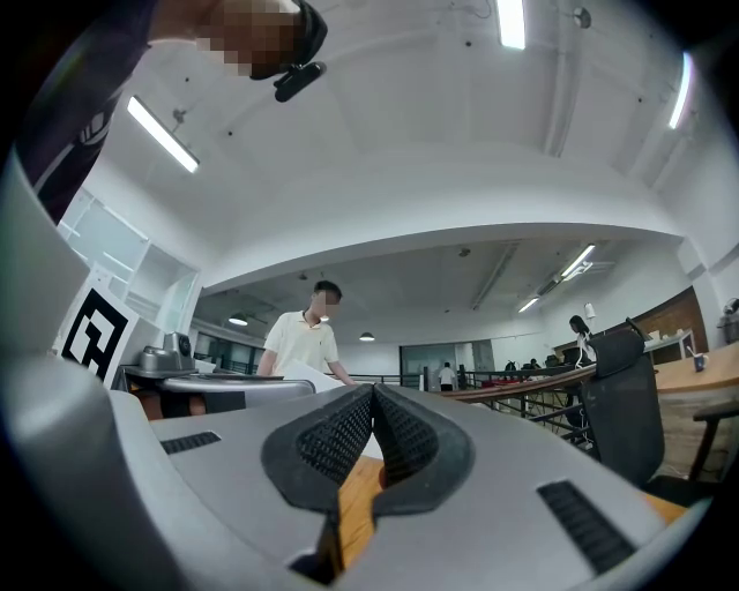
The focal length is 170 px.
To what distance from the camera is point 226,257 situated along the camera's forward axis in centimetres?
248.9

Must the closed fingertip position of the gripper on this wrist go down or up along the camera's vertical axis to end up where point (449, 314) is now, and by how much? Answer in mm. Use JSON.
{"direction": "down", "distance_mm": 643}

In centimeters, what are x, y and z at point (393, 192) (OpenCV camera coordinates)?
(24.2, -117.9, 179.7)

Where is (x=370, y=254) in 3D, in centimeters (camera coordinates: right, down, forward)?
(-1.7, -42.0, 172.1)

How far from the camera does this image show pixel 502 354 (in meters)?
5.241

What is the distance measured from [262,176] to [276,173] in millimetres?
272

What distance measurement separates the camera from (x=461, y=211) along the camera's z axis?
142.6cm

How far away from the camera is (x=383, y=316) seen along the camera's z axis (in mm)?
6894

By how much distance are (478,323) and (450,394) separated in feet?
20.102

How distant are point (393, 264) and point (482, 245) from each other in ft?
6.956

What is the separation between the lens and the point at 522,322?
534.7cm

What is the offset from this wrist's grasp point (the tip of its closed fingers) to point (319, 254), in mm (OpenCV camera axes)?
(-537, -488, 1638)

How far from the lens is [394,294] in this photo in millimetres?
5582

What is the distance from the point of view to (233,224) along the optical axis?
2.859m

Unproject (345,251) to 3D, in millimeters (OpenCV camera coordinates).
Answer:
(-257, -450, 1690)

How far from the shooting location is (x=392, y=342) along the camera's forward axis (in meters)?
6.404

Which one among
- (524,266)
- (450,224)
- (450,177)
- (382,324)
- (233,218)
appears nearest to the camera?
(450,224)

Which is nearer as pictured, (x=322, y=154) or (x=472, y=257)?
(x=322, y=154)

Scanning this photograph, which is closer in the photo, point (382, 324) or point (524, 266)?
point (524, 266)

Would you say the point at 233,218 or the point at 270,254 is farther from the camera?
the point at 233,218

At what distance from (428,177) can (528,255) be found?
367.7 cm

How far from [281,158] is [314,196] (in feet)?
3.233

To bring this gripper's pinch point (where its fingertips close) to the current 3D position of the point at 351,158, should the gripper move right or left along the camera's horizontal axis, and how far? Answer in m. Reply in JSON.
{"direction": "left", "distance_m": 0.299}

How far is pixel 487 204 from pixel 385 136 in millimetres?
1741

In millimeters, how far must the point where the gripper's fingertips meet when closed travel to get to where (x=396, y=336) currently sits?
6577

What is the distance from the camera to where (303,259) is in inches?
71.47

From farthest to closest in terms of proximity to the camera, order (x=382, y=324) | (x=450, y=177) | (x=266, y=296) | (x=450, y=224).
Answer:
(x=382, y=324) > (x=266, y=296) > (x=450, y=177) > (x=450, y=224)
